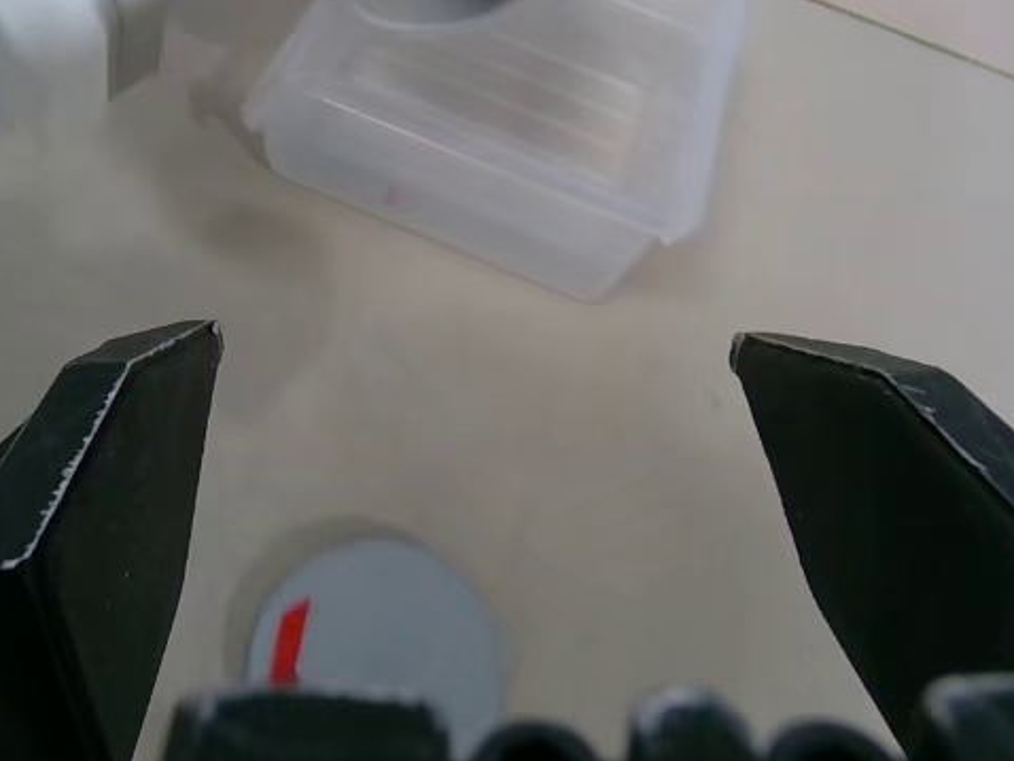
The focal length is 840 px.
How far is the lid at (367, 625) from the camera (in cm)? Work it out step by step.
Real size ≈ 5.0 cm
Edge pixels: (274, 591), (503, 675)
Size in the image = √((503 - 274)² + (675 - 591)²) = 244 px
Depth = focal length × real size / size in the image = 840 × 5.0 / 244 = 17.2 cm
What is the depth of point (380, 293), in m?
0.22
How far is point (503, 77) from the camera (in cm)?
26.1
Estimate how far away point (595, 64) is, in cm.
27.1
